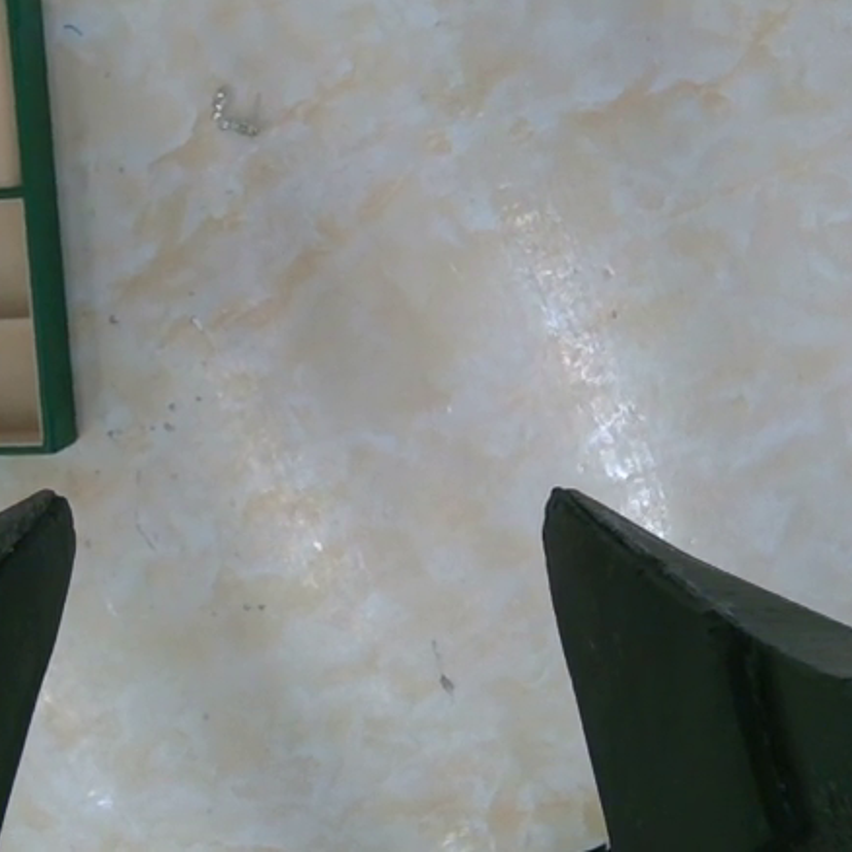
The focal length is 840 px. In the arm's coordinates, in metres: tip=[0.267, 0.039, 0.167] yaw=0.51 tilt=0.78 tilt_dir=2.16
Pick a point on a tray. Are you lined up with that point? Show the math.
Tray: pixel (43, 213)
Going straight down, the gripper lands at: (347, 407)
Offset right in the image ≈ -0.103 m
Offset up in the image ≈ 0.068 m
Image right, in the arm's axes = (cos(yaw), sin(yaw)) = (cos(0.51), sin(0.51)) = (0.873, 0.488)
Image up, in the arm's axes = (-sin(yaw), cos(yaw)) = (-0.488, 0.873)
Move = offset right × image right + offset up × image up = -0.103 × (0.873, 0.488) + 0.068 × (-0.488, 0.873) = (-0.123, 0.009) m
New position = tip + move = (0.267, 0.039) + (-0.123, 0.009) = (0.144, 0.048) m
Distance to move = √((-0.123)² + 0.009²) = 0.123 m
Lined up (within 0.02 m)? 0.123 ≥ 0.02, so no
